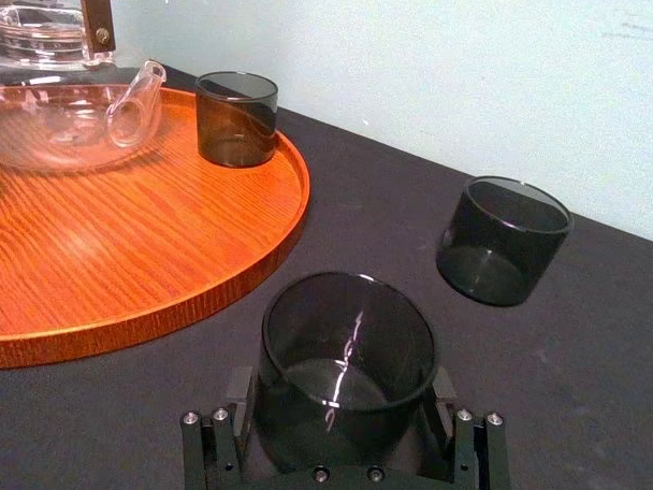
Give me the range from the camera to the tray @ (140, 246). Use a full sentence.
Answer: The distance between the camera and the tray @ (140, 246) comes out to 0.258 m.
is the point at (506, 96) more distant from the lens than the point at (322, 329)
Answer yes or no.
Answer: Yes.
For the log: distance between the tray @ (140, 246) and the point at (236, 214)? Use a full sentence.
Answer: The direct distance between the tray @ (140, 246) and the point at (236, 214) works out to 0.070 m.
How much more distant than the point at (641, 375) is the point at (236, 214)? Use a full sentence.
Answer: Compared with the point at (641, 375), the point at (236, 214) is farther from the lens by 0.063 m.
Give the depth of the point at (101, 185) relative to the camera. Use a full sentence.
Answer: In this image, the depth of the point at (101, 185) is roughly 0.306 m.
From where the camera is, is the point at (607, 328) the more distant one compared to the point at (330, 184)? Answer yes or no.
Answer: No.
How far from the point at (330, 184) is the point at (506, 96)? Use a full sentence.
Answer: The Euclidean distance from the point at (506, 96) to the point at (330, 184) measures 0.185 m.
